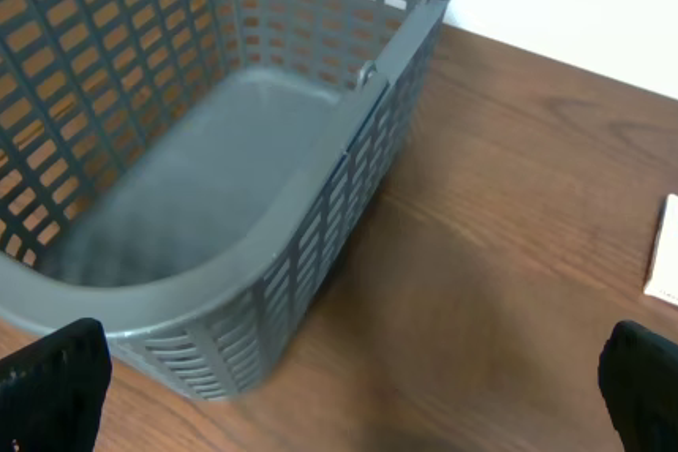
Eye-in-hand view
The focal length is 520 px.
Question: Before grasping the basket at (135, 67), should you move the gripper right? (Y/N)
Answer: N

Question: How far forward, along the gripper's axis, is the basket at (135, 67) from the tips of the jaws in centimetres?
Answer: 39.7 cm from the fingertips.

